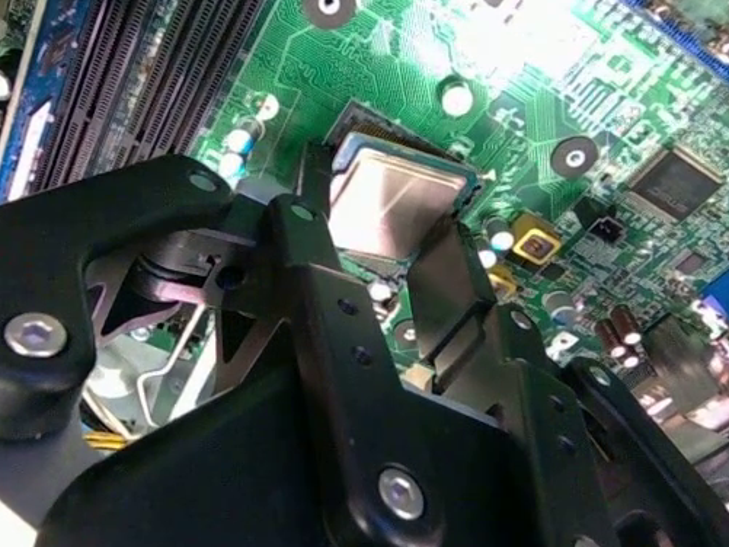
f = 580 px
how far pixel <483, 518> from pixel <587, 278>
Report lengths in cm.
12.1 cm.
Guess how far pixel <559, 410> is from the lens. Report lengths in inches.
3.9 in.
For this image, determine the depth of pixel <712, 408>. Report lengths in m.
0.170 m.
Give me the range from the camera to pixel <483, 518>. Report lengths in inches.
3.0 in.
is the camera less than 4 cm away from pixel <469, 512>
No.
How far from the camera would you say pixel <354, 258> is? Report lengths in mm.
168 mm.
